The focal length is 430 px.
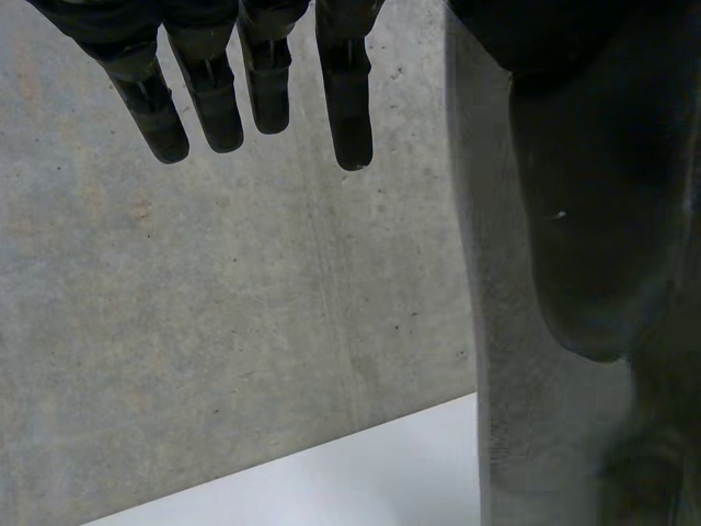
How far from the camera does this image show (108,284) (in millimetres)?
594

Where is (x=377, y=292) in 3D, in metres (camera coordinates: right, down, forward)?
(0.043, 0.042, 0.715)

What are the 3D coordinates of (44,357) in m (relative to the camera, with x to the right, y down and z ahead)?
(-0.414, 0.123, 0.574)

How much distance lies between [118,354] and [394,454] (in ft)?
1.378

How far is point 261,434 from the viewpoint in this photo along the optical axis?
66.4 centimetres

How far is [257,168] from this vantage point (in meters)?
0.650

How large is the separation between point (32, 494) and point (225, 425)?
0.259m

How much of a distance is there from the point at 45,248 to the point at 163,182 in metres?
0.176

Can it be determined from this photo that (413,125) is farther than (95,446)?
Yes

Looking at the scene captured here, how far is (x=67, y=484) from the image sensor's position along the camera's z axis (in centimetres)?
58.7

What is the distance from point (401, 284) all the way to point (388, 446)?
25.7cm

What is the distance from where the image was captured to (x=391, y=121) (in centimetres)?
71.2

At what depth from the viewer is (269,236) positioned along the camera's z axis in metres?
0.659

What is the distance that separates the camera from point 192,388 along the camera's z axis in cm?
63.1

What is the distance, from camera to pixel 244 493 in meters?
0.599

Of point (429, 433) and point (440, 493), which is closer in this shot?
point (440, 493)

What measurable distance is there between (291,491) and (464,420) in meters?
0.289

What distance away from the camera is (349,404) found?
70.7cm

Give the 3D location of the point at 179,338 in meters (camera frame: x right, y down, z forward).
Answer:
(-0.251, 0.104, 0.624)

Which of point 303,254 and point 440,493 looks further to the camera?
point 303,254

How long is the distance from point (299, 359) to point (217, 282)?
17.5 cm
